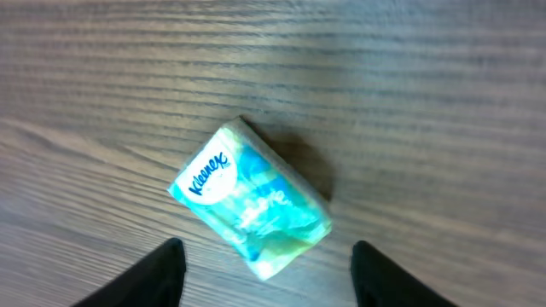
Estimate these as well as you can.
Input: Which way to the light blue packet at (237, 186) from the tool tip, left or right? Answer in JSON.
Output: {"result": "left"}
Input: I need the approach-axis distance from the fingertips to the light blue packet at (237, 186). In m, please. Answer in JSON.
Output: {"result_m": 0.043}
